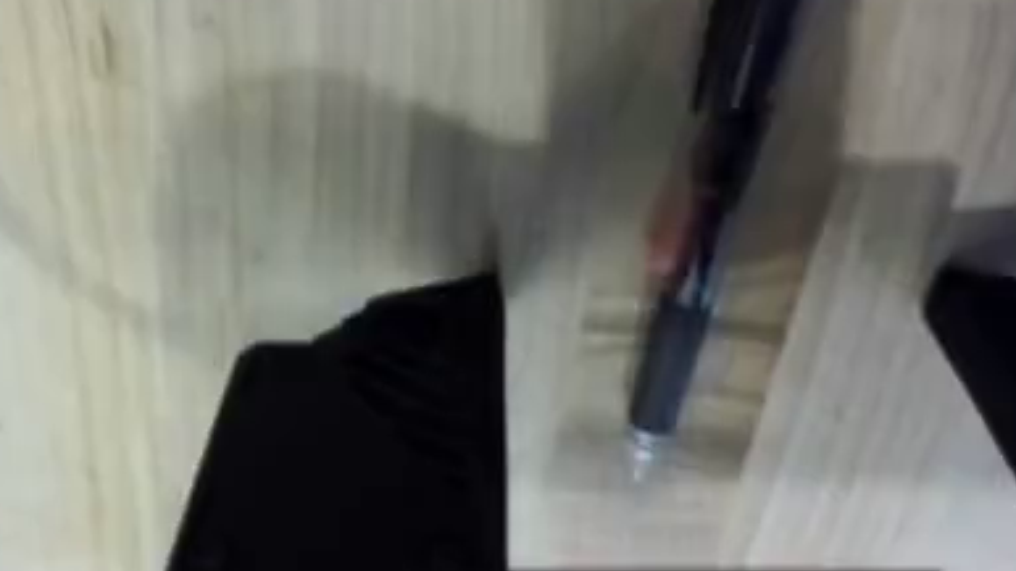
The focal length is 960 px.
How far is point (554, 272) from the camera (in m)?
0.205
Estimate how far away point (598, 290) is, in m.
0.208
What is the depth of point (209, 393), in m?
0.221
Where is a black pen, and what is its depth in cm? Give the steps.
Position in the image: (735, 146)
Endpoints: (693, 104), (763, 126)
Apparent size = √((763 − 693)² + (126 − 104)²) = 73 px
Actual size ≈ 1.4 cm
Depth = focal length × actual size / apparent size = 960 × 1.4 / 73 = 18.4 cm
